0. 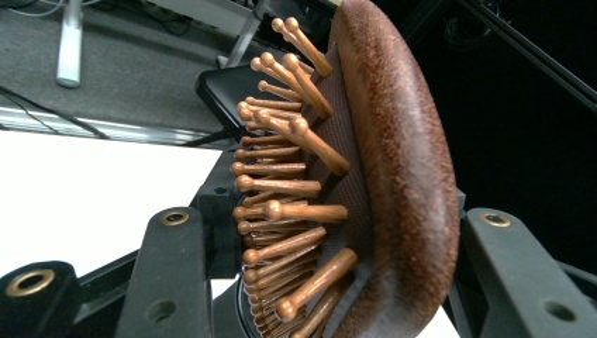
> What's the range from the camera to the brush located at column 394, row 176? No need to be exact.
Roughly 6 cm from the viewpoint.
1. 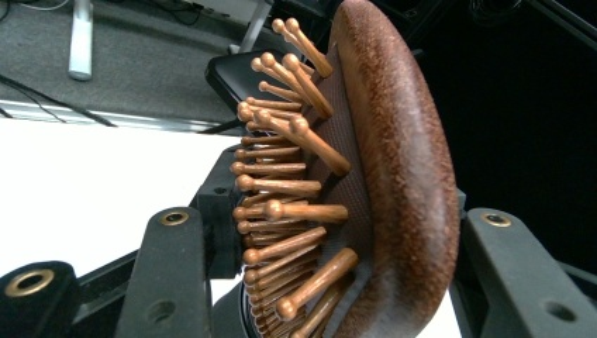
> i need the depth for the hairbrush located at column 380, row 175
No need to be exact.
6 cm or so.
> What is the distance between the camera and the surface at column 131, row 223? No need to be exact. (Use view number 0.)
32 cm, roughly.
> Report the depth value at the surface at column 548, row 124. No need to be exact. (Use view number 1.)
Depth: 95 cm.
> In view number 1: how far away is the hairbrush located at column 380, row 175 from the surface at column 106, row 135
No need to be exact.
37 cm or so.
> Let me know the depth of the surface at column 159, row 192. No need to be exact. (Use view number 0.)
Roughly 37 cm from the viewpoint.
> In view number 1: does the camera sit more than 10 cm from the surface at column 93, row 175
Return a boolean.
true
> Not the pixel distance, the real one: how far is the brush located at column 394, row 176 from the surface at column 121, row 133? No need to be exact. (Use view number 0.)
Around 135 cm.
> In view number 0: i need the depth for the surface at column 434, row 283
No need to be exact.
It's about 6 cm away.
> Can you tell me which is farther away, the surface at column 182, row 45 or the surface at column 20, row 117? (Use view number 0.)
Farther: the surface at column 182, row 45
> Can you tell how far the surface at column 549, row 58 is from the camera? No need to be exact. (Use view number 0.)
It's 92 cm away.
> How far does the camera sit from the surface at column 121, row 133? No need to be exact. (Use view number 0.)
It's about 119 cm away.
